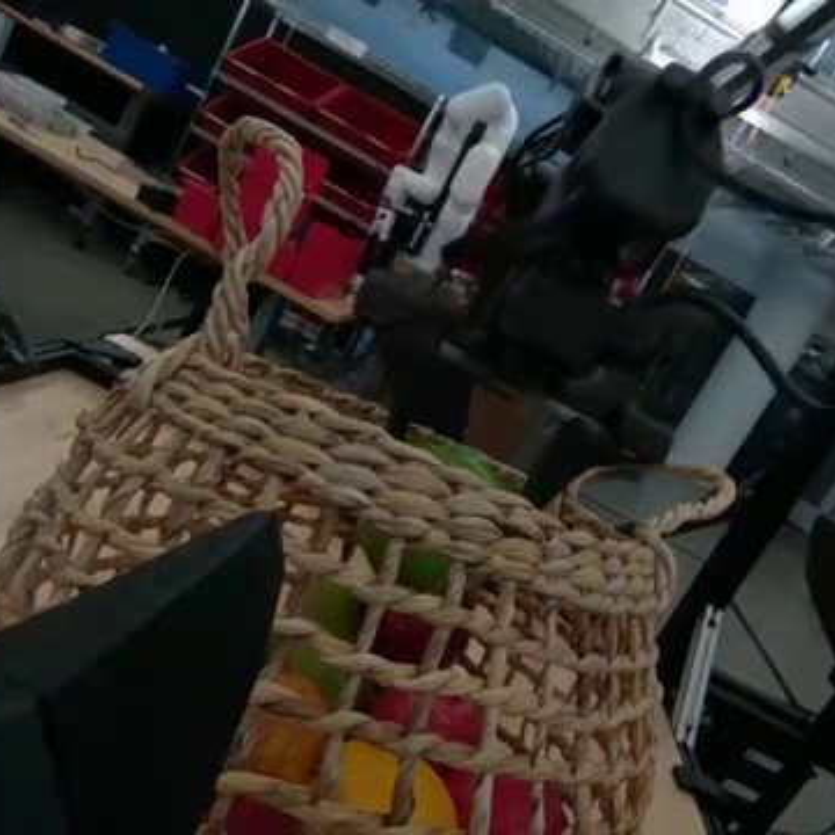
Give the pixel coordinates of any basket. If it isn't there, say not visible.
(374, 583)

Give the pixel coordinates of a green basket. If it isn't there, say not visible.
not visible

